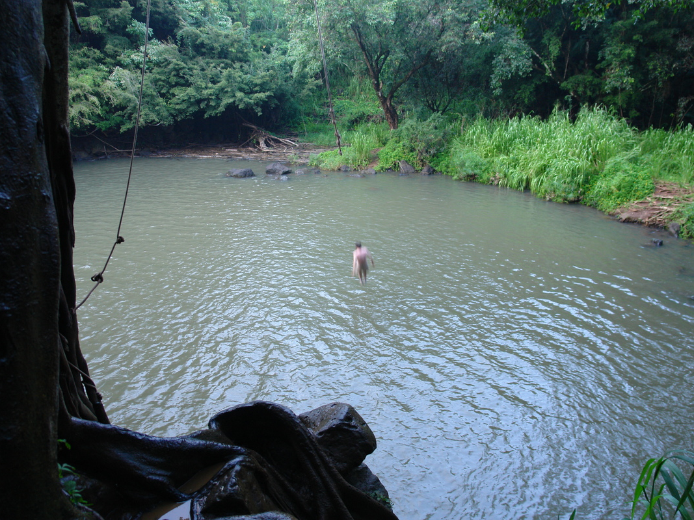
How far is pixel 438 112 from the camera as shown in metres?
17.7

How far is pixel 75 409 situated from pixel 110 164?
61.7 feet

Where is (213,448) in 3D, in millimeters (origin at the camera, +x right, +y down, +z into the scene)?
(-671, 948, 2316)

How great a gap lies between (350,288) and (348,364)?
2017 mm

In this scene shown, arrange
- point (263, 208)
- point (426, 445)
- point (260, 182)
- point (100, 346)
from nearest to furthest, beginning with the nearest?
point (426, 445) → point (100, 346) → point (263, 208) → point (260, 182)

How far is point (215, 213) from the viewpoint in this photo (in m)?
11.2

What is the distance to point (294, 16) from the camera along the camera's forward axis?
16663mm

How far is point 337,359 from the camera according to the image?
5.08m

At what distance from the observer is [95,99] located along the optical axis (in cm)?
1740

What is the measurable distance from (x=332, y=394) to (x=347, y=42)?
590 inches

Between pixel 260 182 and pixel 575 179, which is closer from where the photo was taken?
pixel 575 179

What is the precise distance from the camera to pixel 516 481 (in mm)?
3515

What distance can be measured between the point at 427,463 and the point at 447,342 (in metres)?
1.94

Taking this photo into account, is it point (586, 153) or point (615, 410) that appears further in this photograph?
point (586, 153)

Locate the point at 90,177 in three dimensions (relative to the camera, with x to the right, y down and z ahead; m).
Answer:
(-8.66, -2.78, 15.59)

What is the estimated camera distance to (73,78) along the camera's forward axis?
56.6 feet

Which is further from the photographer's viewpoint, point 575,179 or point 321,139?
point 321,139

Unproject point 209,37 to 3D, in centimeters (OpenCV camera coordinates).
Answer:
(-633, -1023, 2113)

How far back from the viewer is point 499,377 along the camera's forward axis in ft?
15.7

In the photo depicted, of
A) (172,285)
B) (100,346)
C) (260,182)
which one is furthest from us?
(260,182)

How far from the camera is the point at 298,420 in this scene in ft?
8.65

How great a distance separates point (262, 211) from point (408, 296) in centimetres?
593

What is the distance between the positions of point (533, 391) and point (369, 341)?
185cm
